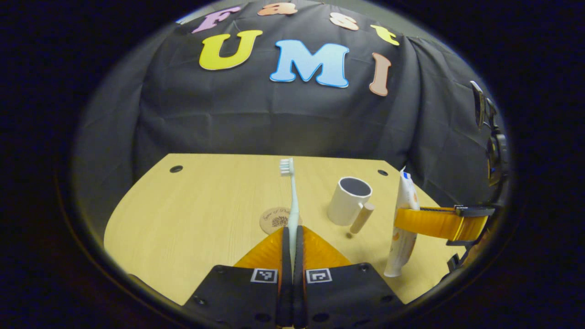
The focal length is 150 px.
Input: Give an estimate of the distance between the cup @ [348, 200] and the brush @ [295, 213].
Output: 204mm
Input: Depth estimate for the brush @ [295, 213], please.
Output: 152mm
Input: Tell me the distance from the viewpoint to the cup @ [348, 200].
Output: 311mm
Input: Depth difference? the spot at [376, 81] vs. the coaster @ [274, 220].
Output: 238mm
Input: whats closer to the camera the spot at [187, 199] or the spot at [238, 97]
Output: the spot at [187, 199]
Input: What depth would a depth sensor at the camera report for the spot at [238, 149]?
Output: 785mm
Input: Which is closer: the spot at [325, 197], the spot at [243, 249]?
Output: the spot at [243, 249]
